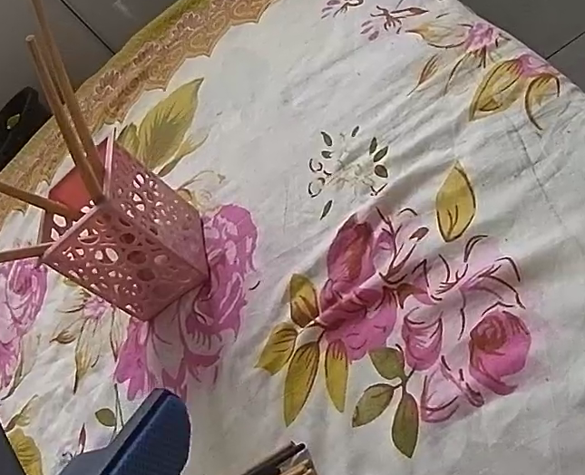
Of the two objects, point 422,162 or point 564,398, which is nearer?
point 564,398

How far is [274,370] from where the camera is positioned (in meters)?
0.315

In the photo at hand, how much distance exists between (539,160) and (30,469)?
0.445m

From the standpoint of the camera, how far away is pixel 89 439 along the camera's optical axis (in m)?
0.381

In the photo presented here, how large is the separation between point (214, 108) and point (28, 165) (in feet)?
1.153

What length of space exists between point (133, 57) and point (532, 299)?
0.585 metres

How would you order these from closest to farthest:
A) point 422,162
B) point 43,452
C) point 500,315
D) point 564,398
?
point 564,398
point 500,315
point 422,162
point 43,452

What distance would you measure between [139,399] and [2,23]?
1029mm

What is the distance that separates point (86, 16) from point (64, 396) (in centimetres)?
94.7

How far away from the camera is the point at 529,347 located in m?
0.234

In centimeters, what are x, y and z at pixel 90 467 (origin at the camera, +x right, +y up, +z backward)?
(-3.7, -3.9, -8.8)

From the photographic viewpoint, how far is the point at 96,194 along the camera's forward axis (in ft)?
1.057

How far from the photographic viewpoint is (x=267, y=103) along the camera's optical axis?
456 mm

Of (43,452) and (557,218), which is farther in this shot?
(43,452)

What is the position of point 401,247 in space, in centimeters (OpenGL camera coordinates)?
(6.0, -0.5, -30.5)

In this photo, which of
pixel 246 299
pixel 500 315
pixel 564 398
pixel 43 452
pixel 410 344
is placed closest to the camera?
pixel 564 398

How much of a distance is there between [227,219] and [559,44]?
1.952 ft

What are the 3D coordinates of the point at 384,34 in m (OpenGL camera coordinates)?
(0.068, 0.161, -0.420)

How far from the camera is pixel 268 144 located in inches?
16.77

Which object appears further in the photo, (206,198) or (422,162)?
(206,198)

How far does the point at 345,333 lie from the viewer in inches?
11.79

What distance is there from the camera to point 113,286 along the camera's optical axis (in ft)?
1.231

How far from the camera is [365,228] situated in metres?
0.324
